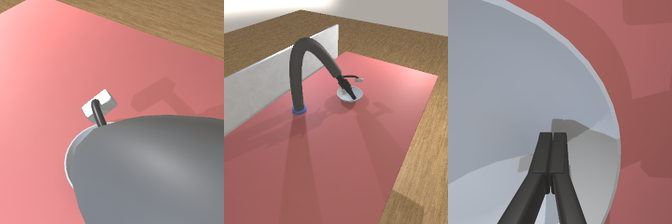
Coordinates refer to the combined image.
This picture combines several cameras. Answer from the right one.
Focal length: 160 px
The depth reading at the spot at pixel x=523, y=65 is 9 cm.
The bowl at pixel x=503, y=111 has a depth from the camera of 11 cm.
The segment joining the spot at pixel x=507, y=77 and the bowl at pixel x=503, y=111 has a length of 2 cm.
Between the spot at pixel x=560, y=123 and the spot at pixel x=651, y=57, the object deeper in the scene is the spot at pixel x=651, y=57.
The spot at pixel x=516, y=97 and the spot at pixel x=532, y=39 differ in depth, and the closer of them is the spot at pixel x=532, y=39.
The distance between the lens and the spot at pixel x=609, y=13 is 13 cm.
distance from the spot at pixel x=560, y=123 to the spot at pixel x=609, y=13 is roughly 10 cm
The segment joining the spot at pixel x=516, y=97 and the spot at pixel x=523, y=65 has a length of 2 cm.
